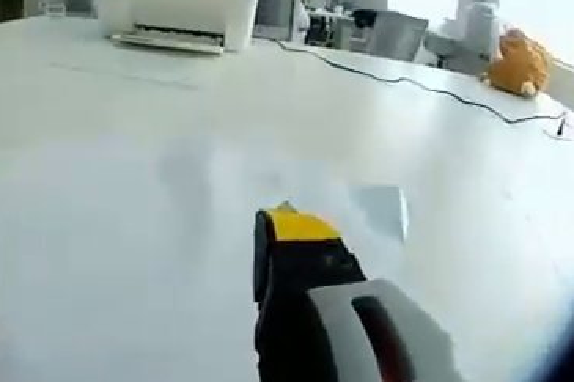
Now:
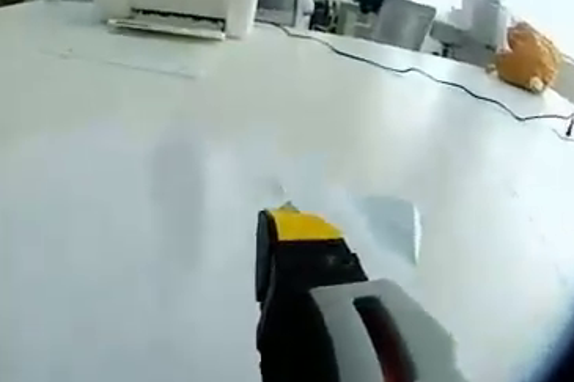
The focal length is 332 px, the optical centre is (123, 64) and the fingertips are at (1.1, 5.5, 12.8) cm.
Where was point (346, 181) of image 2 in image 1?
[342, 180]
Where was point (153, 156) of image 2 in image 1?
[156, 163]
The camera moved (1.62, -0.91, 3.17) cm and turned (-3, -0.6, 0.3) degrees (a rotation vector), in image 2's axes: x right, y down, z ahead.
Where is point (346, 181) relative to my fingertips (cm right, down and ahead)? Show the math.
Match in image 1: (342, 180)
Lens distortion: too large to triangulate
Depth ≈ 22.8 cm
Right of the camera ≈ 19.5 cm
Down from the camera ≈ 10.2 cm
From the fingertips = (right, down, depth) − fingertips = (19.5, 10.2, 22.8) − (1.1, 5.5, 12.8) = (18.4, 4.7, 10.0) cm
Between the fingers? no
